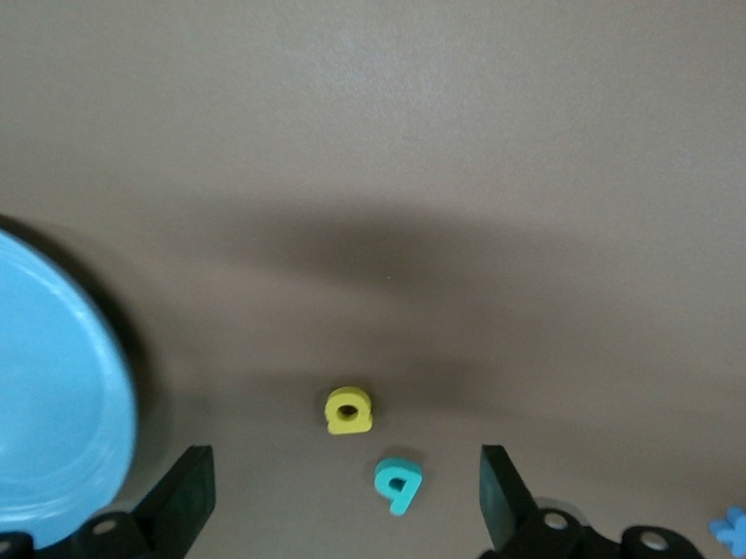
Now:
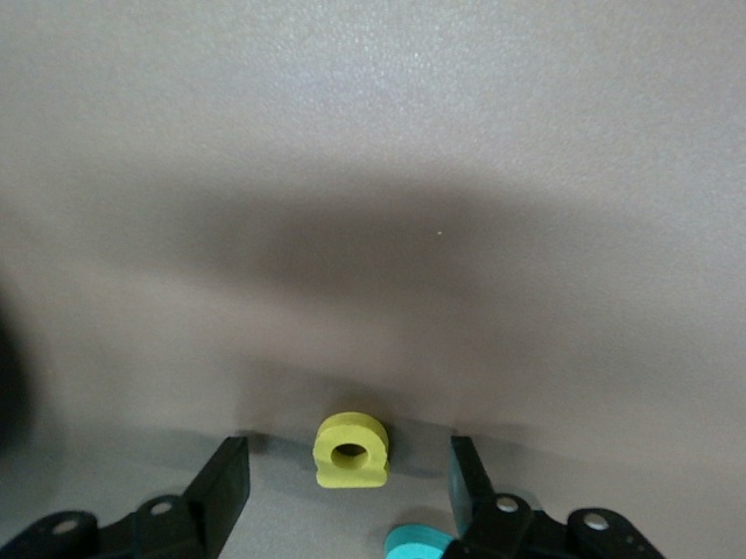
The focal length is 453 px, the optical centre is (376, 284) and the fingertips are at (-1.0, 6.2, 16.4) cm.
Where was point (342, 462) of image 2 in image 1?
[343, 417]
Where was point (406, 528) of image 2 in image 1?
[387, 460]
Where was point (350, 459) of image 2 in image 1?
[348, 415]
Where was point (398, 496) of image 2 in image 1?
[381, 438]
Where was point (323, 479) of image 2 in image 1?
[331, 428]
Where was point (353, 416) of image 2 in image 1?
[348, 388]
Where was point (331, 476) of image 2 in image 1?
[336, 427]
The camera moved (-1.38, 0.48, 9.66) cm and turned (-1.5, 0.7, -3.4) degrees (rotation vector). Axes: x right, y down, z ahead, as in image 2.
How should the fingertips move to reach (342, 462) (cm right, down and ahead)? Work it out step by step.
Match in image 1: (343, 417)
Lens distortion: small
Without the rotation = (343, 417) rotated by (1.5, -0.7, 3.4) degrees = (330, 402)
Parallax in y = 402 - 462 = -60 px
Pixels from centre = 402 - 284 = 118 px
Depth = (focal length × move down - pixels from centre × move ahead) / parallax = (453 × 0.48 - 118 × 9.66) / (-60) = (217.44 - 1139.88) / (-60) = -922.44 / (-60) = 15.4 cm
Right of the camera = (x - centre x) × depth / focal length = (342 - 376) × 15.4 / 453 = -1.2 cm
Down from the camera = (y - centre y) × depth / focal length = (462 - 284) × 15.4 / 453 = 6.1 cm
From the fingertips = (right, down, depth) - fingertips = (-1.2, 6.1, 15.4) - (-1.0, 6.2, 16.4) = (-0.2, -0.1, -1.0) cm
Would closing now pinch that exact spot? yes
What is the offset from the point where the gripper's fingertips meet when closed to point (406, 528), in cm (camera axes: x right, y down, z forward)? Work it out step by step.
Match in image 1: (387, 460)
Lens distortion: small
Without the rotation = (387, 460) rotated by (1.5, -0.7, 3.4) degrees = (371, 447)
Parallax in y = 447 - 528 = -81 px
Pixels from centre = 447 - 284 = 163 px
Depth = (focal length × move down - pixels from centre × move ahead) / parallax = (453 × 0.48 - 163 × 9.66) / (-81) = (217.44 - 1574.58) / (-81) = -1357.14 / (-81) = 16.8 cm
Right of the camera = (x - centre x) × depth / focal length = (406 - 376) × 16.8 / 453 = 1.1 cm
Down from the camera = (y - centre y) × depth / focal length = (528 - 284) × 16.8 / 453 = 9.0 cm
From the fingertips = (right, down, depth) - fingertips = (1.1, 9.0, 16.8) - (-1.0, 6.2, 16.4) = (2.1, 2.8, 0.4) cm
Would closing now pinch that exact spot? no
